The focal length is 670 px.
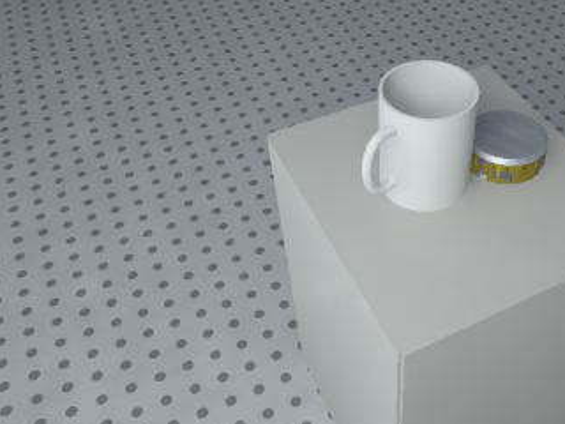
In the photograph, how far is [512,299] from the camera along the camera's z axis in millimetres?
557

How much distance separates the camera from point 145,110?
5.071 ft

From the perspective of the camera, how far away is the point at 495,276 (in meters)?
0.576

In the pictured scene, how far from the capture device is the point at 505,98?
0.744 metres

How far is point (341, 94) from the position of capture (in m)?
1.519

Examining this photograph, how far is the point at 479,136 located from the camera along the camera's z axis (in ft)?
2.139

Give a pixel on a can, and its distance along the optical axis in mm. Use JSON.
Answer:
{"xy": [507, 147], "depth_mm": 637}

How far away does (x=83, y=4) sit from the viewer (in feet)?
6.224

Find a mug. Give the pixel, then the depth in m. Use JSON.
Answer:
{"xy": [424, 147], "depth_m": 0.579}
